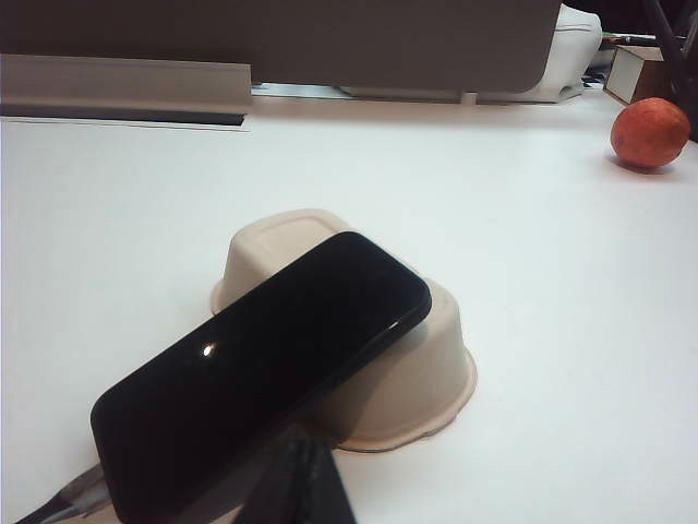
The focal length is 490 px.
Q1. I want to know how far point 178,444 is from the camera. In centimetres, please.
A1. 21 cm.

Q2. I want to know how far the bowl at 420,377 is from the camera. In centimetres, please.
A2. 25 cm.

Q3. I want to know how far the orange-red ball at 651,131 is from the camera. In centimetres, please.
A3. 53 cm.

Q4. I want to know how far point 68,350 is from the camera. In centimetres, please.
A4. 30 cm.

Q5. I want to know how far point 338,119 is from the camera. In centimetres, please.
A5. 67 cm.

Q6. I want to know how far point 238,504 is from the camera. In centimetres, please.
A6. 22 cm.

